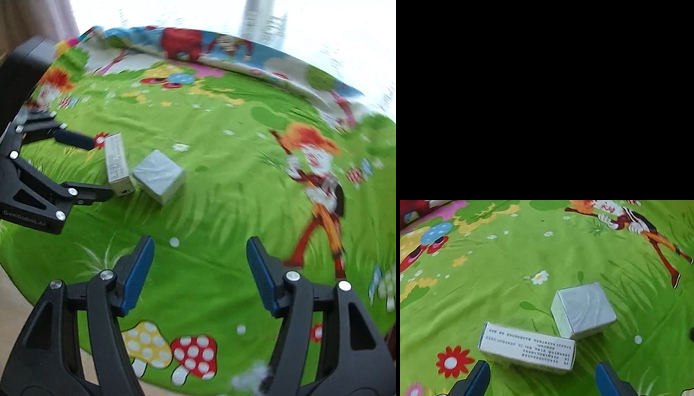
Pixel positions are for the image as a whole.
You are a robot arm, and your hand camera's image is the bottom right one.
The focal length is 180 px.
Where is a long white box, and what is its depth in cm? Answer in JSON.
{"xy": [527, 351], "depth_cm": 13.0}
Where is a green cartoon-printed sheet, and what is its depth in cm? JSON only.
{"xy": [493, 277], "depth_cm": 19.3}
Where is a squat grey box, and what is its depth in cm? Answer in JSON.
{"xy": [584, 310], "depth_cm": 14.3}
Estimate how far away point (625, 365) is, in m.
0.16
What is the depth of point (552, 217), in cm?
24.1
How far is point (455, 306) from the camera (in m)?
0.18
